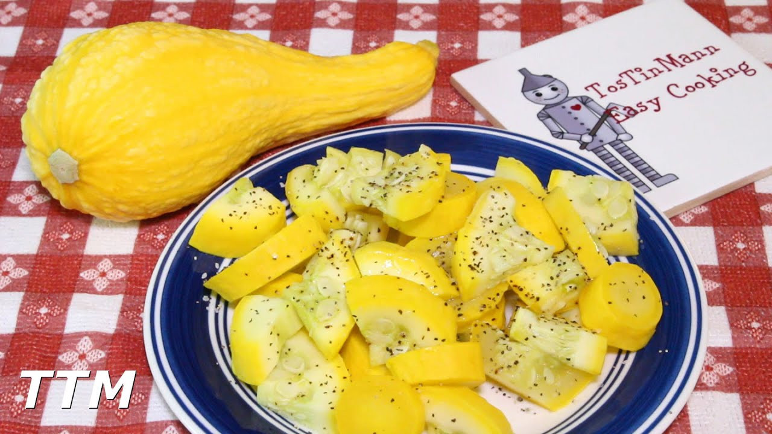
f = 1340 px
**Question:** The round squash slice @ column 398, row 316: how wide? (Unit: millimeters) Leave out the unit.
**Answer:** 46

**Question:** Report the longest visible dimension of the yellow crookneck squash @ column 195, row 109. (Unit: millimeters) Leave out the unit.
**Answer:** 190

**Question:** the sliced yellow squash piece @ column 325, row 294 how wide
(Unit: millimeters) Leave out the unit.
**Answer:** 25

